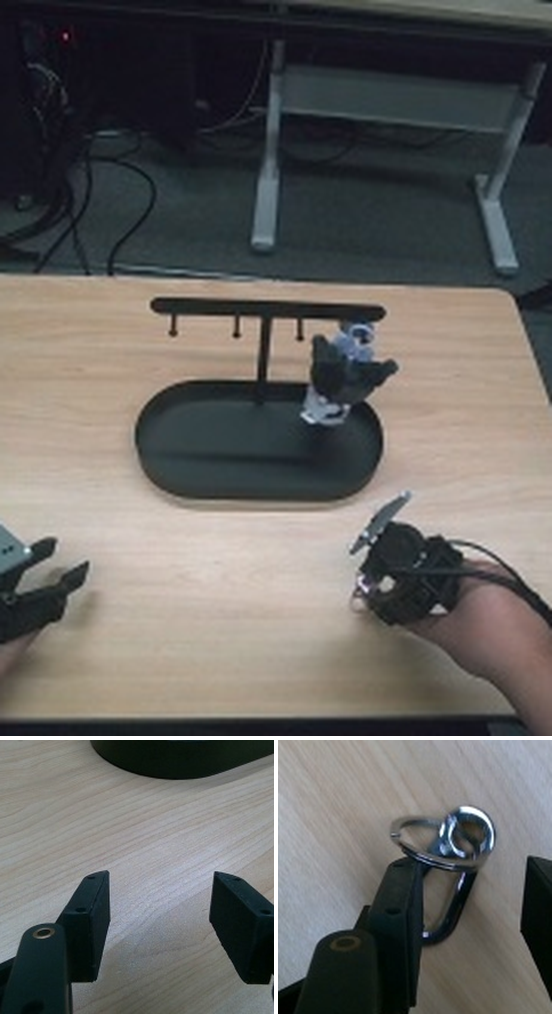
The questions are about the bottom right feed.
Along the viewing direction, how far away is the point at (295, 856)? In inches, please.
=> 5 inches
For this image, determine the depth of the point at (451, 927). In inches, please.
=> 5 inches
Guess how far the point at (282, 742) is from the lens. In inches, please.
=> 5 inches
